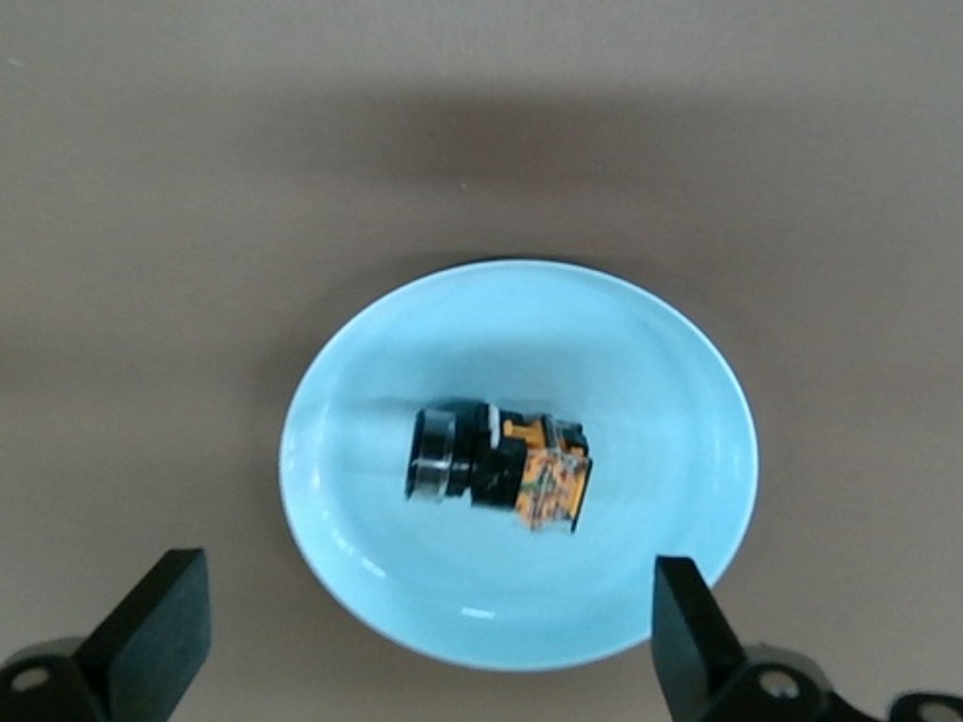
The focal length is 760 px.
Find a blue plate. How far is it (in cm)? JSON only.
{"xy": [454, 579], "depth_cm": 33.4}
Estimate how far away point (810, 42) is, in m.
0.258
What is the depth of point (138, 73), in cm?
26.4
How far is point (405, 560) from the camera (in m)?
0.329
